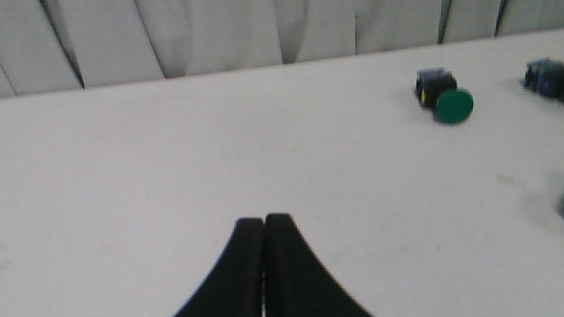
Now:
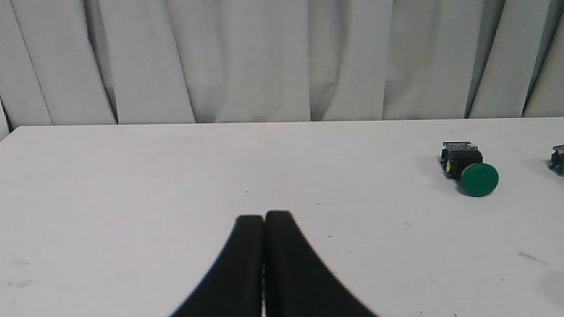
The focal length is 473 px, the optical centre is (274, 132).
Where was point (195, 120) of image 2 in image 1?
[164, 75]
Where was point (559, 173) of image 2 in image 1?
[534, 91]
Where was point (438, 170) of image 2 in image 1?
[414, 101]
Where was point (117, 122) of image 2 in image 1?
[83, 85]
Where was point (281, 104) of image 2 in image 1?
[250, 50]
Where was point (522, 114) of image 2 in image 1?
[495, 34]
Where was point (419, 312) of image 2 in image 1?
[401, 245]
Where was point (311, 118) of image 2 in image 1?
[284, 60]
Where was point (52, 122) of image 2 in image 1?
[15, 92]
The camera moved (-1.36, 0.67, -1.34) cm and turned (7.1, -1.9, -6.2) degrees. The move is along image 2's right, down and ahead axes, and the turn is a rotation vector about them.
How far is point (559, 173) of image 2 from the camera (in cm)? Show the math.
Match in image 1: (534, 91)
Lens distortion: small
With the camera's turn undone = (534, 91) rotated by (-7.1, 1.9, 6.2) degrees = (555, 179)
Parallax in y = 179 - 173 = 6 px, too small to triangulate
Estimated depth ~ 59.9 cm
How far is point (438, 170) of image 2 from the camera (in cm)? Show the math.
Match in image 1: (414, 101)
Lens distortion: small
With the camera's turn undone = (414, 101) rotated by (-7.1, 1.9, 6.2) degrees = (431, 176)
Parallax in x = 431 - 438 = -7 px, too small to triangulate
Estimated depth ~ 63.6 cm
